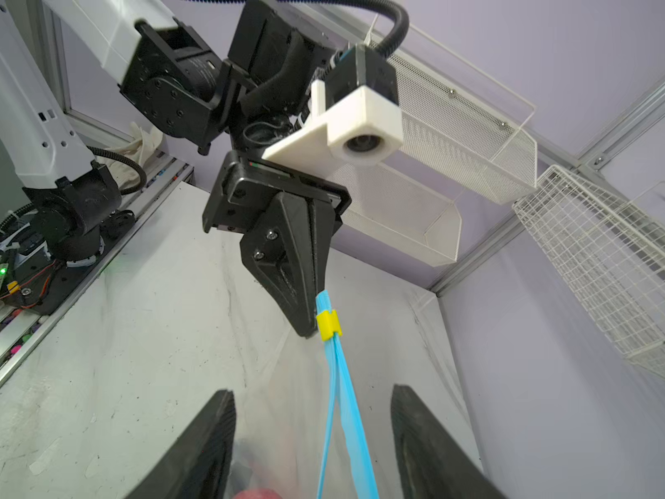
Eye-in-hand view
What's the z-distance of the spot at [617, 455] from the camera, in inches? Depth: 16.3 inches.
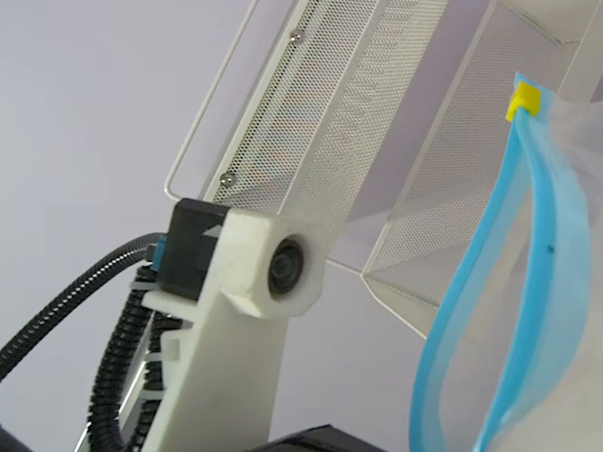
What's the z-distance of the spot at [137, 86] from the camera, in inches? Depth: 21.1 inches.
